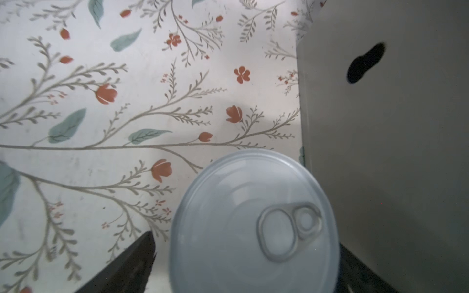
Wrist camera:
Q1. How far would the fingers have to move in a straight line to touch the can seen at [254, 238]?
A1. 2.8 cm

